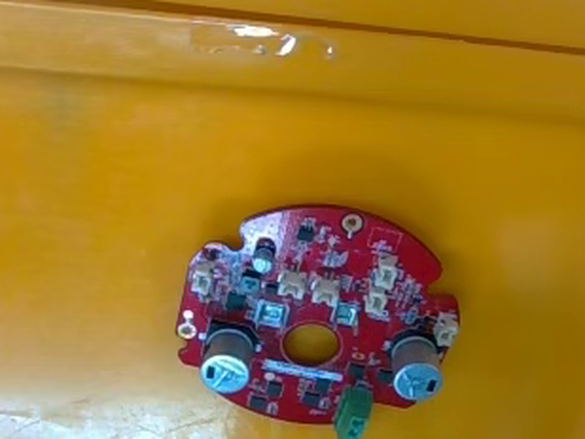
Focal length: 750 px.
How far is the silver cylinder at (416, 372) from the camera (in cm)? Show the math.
True size ≈ 2.0 cm
Edge pixels: (414, 337), (418, 399)
Apparent size = √((418 - 414)² + (399 - 337)²) = 62 px
Depth = focal length · true size / apparent size = 750 · 2.0 / 62 = 24.2 cm
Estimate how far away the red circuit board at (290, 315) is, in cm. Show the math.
True size ≈ 9.3 cm
Edge pixels: (178, 315), (457, 315)
Apparent size = 457 - 178 = 279 px
Depth = focal length · true size / apparent size = 750 · 9.3 / 279 = 25.0 cm
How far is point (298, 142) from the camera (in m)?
0.23
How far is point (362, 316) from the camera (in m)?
0.25
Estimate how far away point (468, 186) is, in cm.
24.4
